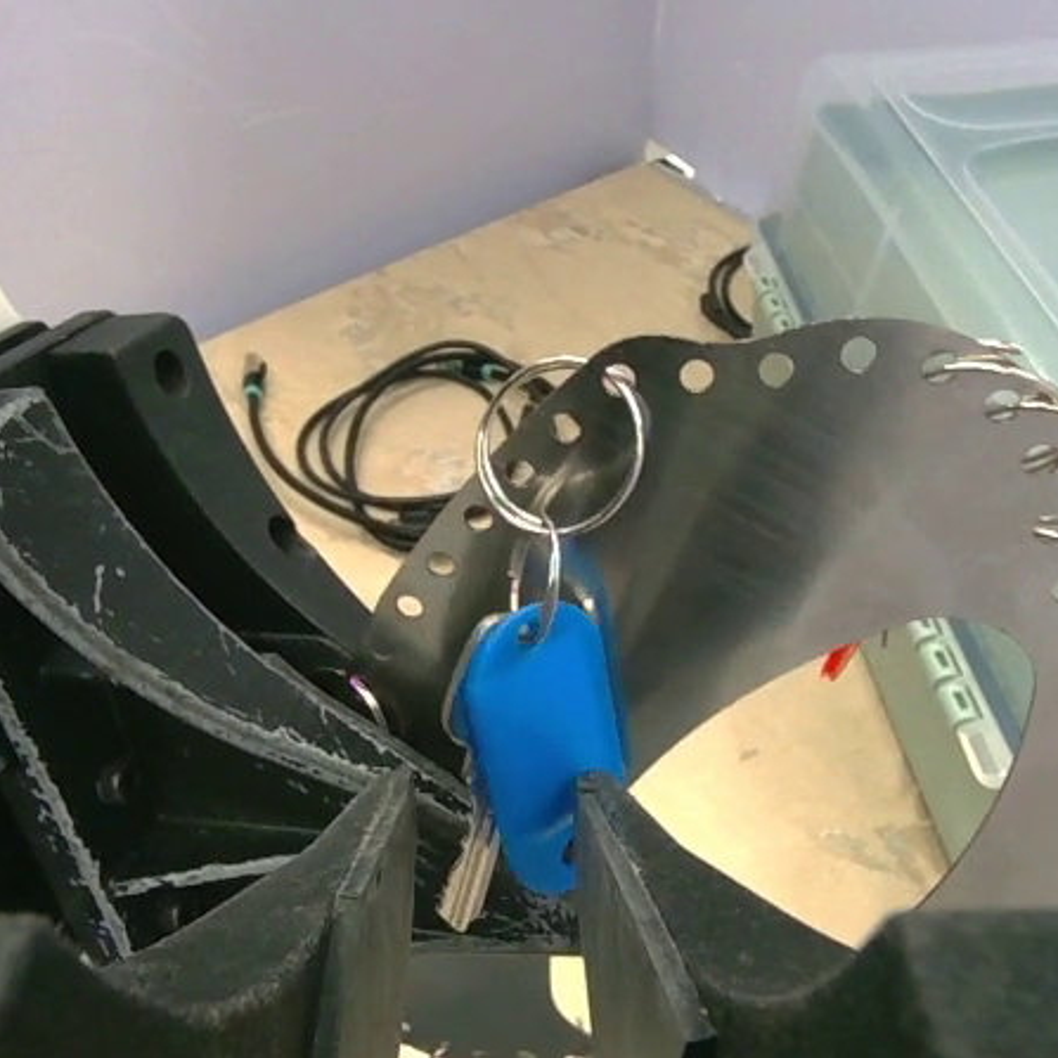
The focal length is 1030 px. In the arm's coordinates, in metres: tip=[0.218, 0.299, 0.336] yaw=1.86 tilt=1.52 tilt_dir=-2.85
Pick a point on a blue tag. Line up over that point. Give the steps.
Blue tag: at (536, 720)
Where the gripper would land: (495, 763)
Error right in the picture ≈ 0.006 m
Error up in the picture ≈ -0.001 m
Picture right, in the arm's axes = (cos(yaw), sin(yaw)) = (cos(1.86), sin(1.86)) = (-0.285, 0.958)
Picture up, in the arm's axes = (-sin(yaw), cos(yaw)) = (-0.958, -0.285)
Move = error right · picture right + error up · picture up = 0.006 · (-0.285, 0.958) + (-0.001) · (-0.958, -0.285) = (-0.001, 0.006) m
New position = tip + move = (0.218, 0.299) + (-0.001, 0.006) = (0.217, 0.305) m
Length of the move = √((-0.001)² + 0.006²) = 0.006 m
Lined up before moving (within 0.02 m)? 0.006 < 0.02, so yes
